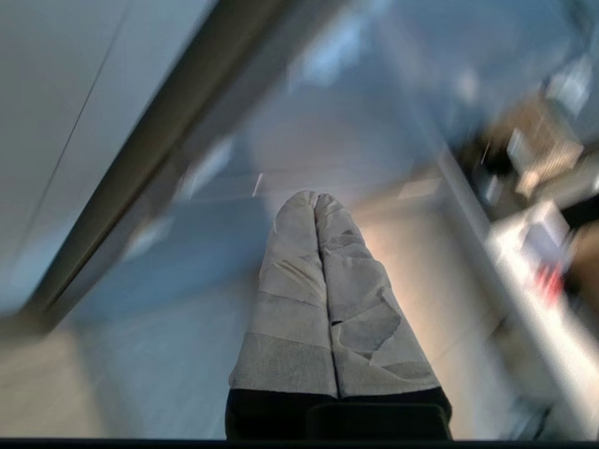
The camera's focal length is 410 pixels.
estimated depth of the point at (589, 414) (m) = 0.843
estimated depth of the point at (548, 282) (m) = 0.989
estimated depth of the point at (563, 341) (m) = 0.887
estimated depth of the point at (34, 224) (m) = 0.516
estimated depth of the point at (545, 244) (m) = 1.033
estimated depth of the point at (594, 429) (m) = 0.844
